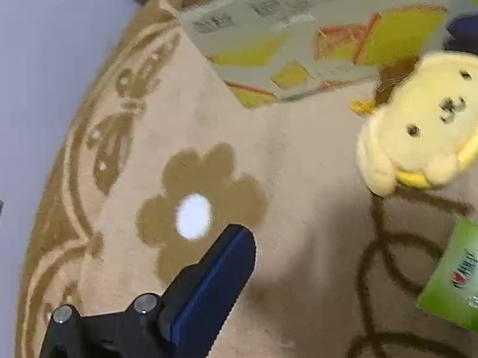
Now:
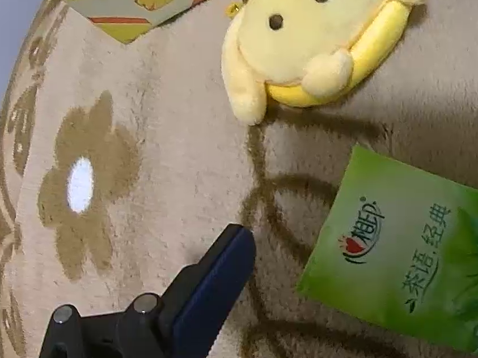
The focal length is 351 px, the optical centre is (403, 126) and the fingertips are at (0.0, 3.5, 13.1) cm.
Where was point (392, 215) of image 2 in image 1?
out of view
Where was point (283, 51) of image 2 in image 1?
[416, 151]
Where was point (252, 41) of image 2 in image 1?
[392, 139]
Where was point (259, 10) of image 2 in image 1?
[400, 119]
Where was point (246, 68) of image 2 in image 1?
[386, 158]
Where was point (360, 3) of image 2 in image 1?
[468, 124]
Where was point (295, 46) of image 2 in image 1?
[424, 148]
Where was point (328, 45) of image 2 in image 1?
[445, 150]
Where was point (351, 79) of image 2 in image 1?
[456, 173]
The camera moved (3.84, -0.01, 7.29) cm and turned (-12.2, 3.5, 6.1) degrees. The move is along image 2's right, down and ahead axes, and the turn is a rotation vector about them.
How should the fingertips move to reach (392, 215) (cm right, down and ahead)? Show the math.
In image 1: out of view, so can't triangulate
Depth ≈ 10.3 cm
Right of the camera = (x − centre x) × depth ÷ focal length = (392 − 403) × 10.3 ÷ 351 = -0.3 cm
Down from the camera = (y − centre y) × depth ÷ focal length = (215 − 126) × 10.3 ÷ 351 = 2.6 cm
From the fingertips = (right, down, depth) − fingertips = (-0.3, 2.6, 10.3) − (0.0, 3.5, 13.1) = (-0.3, -0.9, -2.8) cm
Between the fingers? maybe
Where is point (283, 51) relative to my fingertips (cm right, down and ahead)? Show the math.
In image 1: (416, 151)
Lens distortion: small
Corrected for the turn = (416, 151) rotated by (12.2, -3.5, -6.1) degrees = (393, 76)
Parallax in x = 393 − 283 = 110 px
Pixels from centre = 393 − 403 = -10 px
Depth = (focal length × move right − pixels from centre × move ahead) ÷ parallax = (351 × 3.84 − (-10) × 7.29) ÷ 110 = (1347.84 − (-72.9)) ÷ 110 = 1420.74 ÷ 110 = 12.9 cm
Right of the camera ≈ -4.7 cm
Down from the camera ≈ -2.9 cm
From the fingertips = (right, down, depth) − fingertips = (-4.7, -2.9, 12.9) − (0.0, 3.5, 13.1) = (-4.7, -6.4, -0.2) cm
Between the fingers? no
